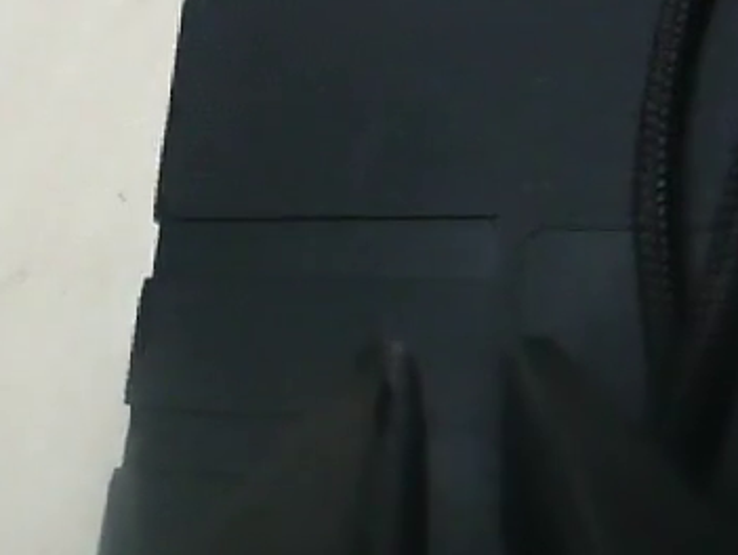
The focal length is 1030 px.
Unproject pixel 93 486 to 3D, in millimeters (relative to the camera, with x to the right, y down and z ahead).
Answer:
(-75, 57, 299)

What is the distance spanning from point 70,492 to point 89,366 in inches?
1.36

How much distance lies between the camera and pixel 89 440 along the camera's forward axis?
30.3 centimetres

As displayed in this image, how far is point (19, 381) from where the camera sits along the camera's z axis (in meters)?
0.32

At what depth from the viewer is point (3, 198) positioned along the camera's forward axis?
1.109ft

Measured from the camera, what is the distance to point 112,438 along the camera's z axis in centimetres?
29.9

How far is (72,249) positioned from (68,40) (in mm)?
70

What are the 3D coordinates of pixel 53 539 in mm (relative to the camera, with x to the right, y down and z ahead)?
(-86, 71, 303)

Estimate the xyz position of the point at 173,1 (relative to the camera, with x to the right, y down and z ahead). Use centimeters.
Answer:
(-6.0, -8.5, 32.0)

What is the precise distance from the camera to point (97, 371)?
12.07 inches

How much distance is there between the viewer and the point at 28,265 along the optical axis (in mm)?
327

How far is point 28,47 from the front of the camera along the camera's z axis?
1.134ft

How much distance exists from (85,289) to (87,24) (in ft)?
0.29

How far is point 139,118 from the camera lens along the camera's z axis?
1.040 feet

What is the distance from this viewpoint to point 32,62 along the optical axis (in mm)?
344
